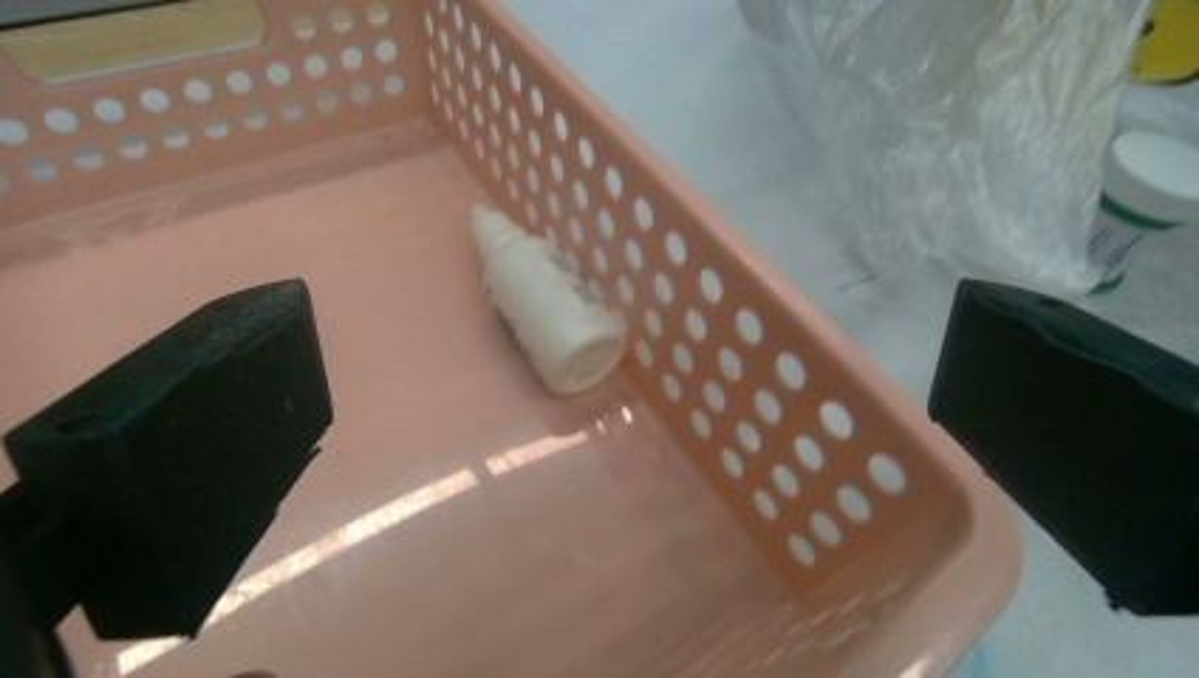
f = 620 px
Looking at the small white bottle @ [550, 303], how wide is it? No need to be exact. About 3cm
